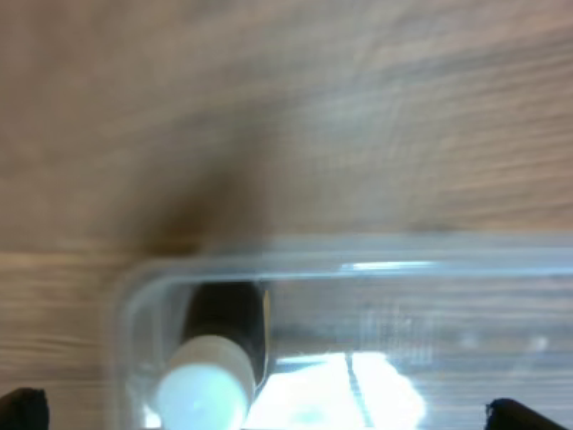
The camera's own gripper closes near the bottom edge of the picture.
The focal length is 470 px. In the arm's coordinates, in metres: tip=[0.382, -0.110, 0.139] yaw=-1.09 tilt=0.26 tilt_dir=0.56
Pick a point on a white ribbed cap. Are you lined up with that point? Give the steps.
White ribbed cap: at (203, 397)
Going straight down, the gripper lands at: (269, 259)
Error right in the picture ≈ -0.017 m
Error up in the picture ≈ -0.017 m
Picture right, in the arm's axes = (cos(yaw), sin(yaw)) = (cos(-1.09), sin(-1.09)) = (0.462, -0.887)
Picture up, in the arm's axes = (-sin(yaw), cos(yaw)) = (0.887, 0.462)
Move = error right × picture right + error up × picture up = -0.017 × (0.462, -0.887) + (-0.017) × (0.887, 0.462) = (-0.023, 0.007) m
Goal = tip + move = (0.382, -0.110) + (-0.023, 0.007) = (0.359, -0.103) m
Distance to move = √((-0.023)² + 0.007²) = 0.024 m
Lined up (within 0.02 m)? 0.024 ≥ 0.02, so no
